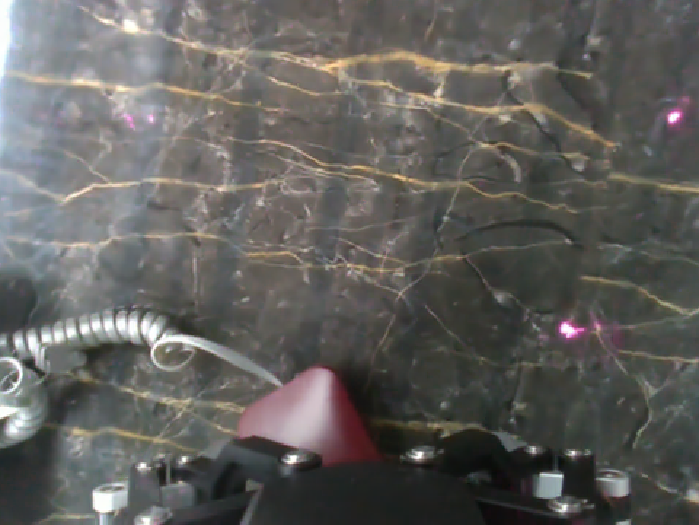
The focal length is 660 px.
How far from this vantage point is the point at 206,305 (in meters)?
0.274

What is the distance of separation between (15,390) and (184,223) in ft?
0.282

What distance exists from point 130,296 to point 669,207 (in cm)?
21.8

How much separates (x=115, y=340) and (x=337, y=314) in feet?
0.294

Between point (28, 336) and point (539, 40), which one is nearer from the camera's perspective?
point (539, 40)

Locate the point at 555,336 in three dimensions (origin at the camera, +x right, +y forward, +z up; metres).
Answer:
(0.082, 0.258, -0.029)

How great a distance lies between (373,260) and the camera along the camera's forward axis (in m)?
0.264

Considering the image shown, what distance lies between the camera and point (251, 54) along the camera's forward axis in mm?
261

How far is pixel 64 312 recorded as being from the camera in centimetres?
28.1

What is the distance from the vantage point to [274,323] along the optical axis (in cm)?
27.1

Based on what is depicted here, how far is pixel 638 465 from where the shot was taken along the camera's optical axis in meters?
0.260

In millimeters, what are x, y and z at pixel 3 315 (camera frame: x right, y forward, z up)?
(-146, 284, -22)

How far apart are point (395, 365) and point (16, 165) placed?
17.6 centimetres

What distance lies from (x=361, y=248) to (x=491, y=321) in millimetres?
59

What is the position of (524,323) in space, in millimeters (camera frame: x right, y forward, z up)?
(70, 259, -24)

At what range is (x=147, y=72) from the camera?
0.266m

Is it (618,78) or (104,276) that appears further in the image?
(104,276)

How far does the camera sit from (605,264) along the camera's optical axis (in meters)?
0.253

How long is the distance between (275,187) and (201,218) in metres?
0.033

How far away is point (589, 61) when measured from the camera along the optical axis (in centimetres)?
24.6
